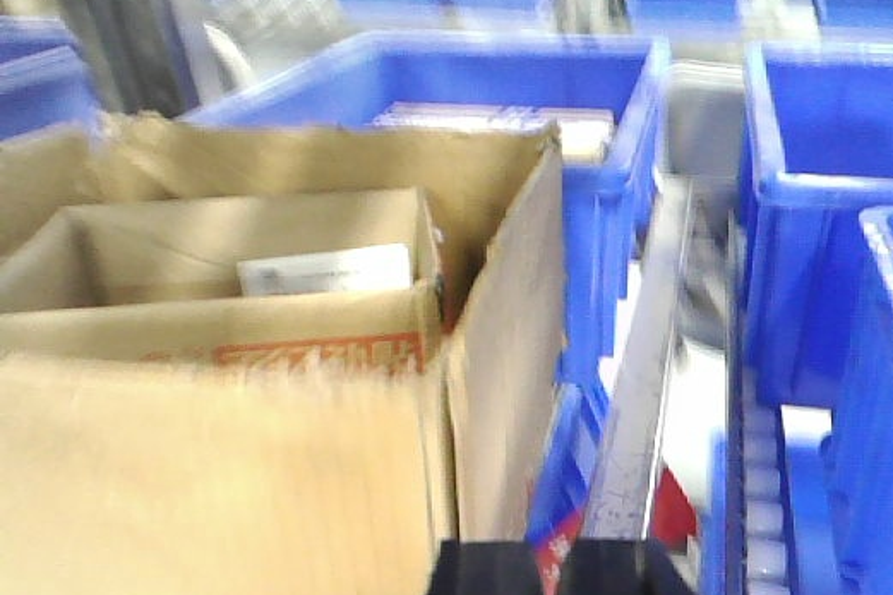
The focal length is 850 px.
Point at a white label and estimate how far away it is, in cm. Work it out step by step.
Pixel: (379, 266)
Edge pixels: (241, 278), (410, 265)
Apparent span = √((410 − 241)² + (278 − 265)²) = 169 px
Actual span ≈ 9.6 cm
Depth = focal length × actual span / apparent span = 850 × 9.6 / 169 = 48.3 cm
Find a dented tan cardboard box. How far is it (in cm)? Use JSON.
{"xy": [218, 535], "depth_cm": 28.3}
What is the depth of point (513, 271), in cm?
40.8
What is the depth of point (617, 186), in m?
0.535
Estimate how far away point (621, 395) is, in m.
0.570
